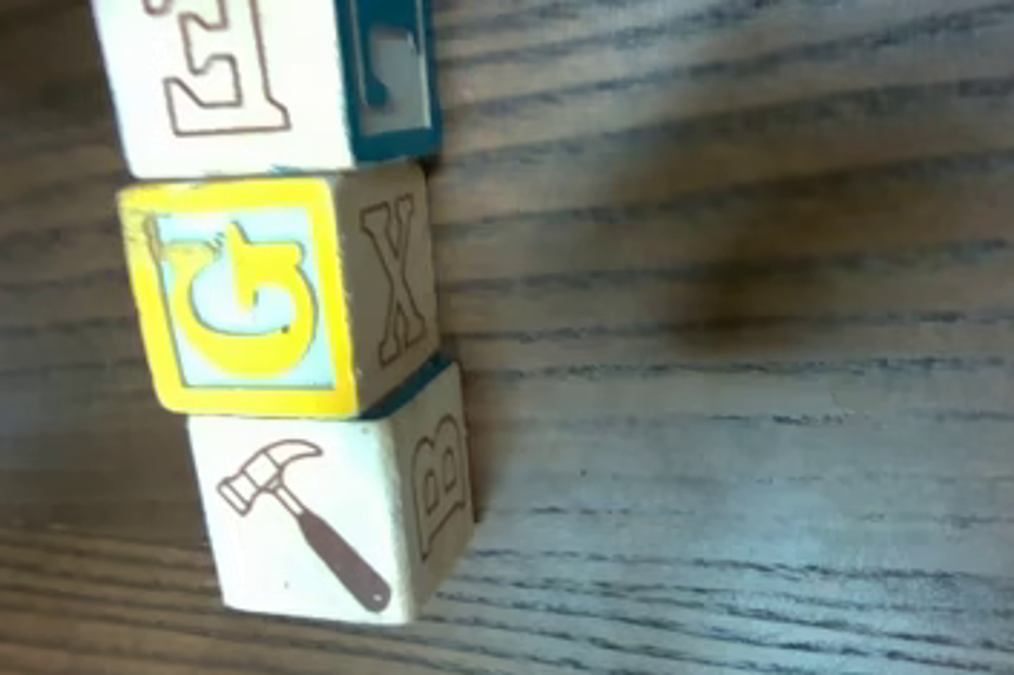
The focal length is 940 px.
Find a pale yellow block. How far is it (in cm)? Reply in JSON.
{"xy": [280, 262], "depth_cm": 11.2}
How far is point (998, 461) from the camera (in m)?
0.13
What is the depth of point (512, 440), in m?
0.15
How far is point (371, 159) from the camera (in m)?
0.11
